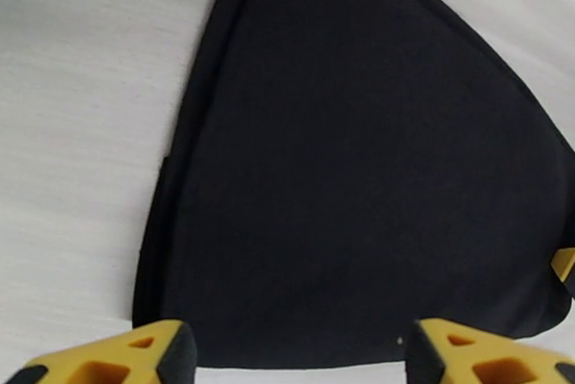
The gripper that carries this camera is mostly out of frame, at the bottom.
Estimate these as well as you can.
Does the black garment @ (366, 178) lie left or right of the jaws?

For the black garment @ (366, 178), it's right.

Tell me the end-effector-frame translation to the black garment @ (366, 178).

Move 4.6 cm right, 5.2 cm down and 15.7 cm forward.

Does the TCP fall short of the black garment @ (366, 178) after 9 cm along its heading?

yep

